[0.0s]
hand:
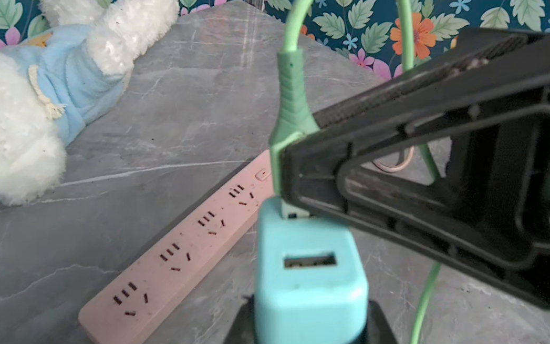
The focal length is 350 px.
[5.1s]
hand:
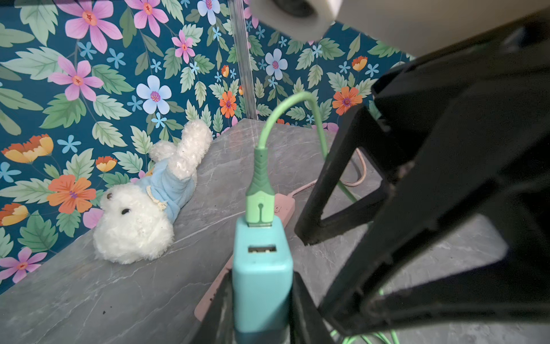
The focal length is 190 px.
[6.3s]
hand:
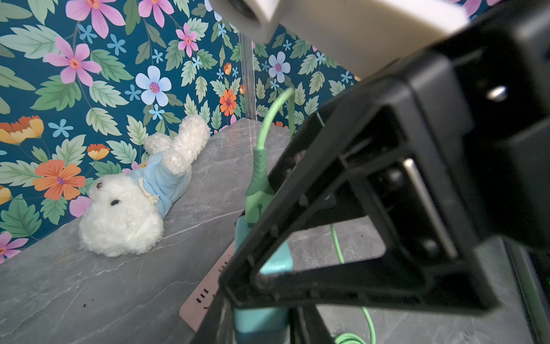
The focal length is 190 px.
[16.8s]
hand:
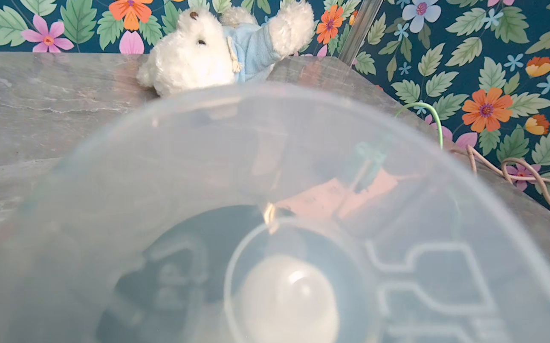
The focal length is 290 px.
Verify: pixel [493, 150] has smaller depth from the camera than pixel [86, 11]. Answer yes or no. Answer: No
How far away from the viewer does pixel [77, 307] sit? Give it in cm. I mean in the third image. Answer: 27.2 cm
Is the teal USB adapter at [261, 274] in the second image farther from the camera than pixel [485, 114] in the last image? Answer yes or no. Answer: No
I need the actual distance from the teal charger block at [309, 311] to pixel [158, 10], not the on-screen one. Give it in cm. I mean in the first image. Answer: 44.2 cm
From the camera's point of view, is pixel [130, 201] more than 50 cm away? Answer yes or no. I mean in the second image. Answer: No
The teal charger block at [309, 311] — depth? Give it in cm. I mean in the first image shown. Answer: 7.4 cm
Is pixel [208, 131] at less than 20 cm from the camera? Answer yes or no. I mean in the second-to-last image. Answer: No
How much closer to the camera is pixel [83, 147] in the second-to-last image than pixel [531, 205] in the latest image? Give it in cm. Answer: 14.9 cm
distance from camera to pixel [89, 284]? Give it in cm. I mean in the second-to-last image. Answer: 29.6 cm
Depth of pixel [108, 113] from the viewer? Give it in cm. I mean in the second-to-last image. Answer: 41.7 cm
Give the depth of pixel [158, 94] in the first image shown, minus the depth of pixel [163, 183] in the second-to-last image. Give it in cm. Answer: 16.1 cm
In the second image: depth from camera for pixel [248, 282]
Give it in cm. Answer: 7.0 cm
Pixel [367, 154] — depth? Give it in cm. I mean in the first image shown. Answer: 9.1 cm
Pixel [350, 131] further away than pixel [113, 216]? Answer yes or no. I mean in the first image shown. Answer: No
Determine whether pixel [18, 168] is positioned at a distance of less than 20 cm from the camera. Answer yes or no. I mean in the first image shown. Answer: No
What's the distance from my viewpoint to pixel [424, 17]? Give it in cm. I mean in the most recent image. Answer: 70.7 cm
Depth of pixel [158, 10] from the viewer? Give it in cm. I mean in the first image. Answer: 43.2 cm
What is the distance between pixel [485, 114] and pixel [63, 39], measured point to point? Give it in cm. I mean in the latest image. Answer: 80.2 cm
